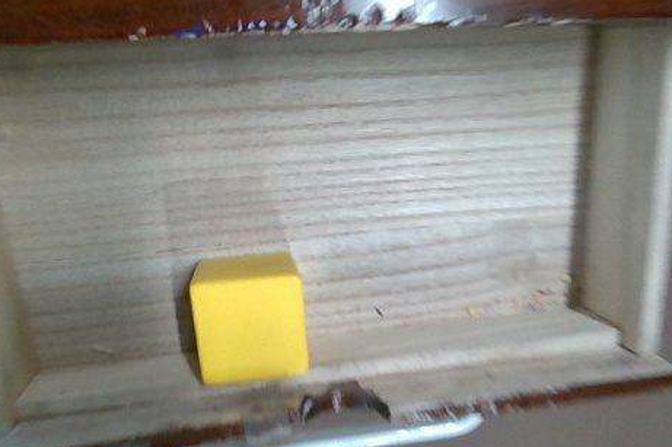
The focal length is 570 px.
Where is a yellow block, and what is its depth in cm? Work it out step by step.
Location: (247, 297)
Edges: (194, 323), (303, 312)
Size in pixels = √((303 − 194)² + (323 − 312)²) = 110 px
True size ≈ 4.9 cm
Depth = focal length × true size ÷ size in pixels = 570 × 4.9 ÷ 110 = 25.4 cm
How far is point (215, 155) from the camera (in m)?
0.273
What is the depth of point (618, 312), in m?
0.287
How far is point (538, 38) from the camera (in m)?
0.276
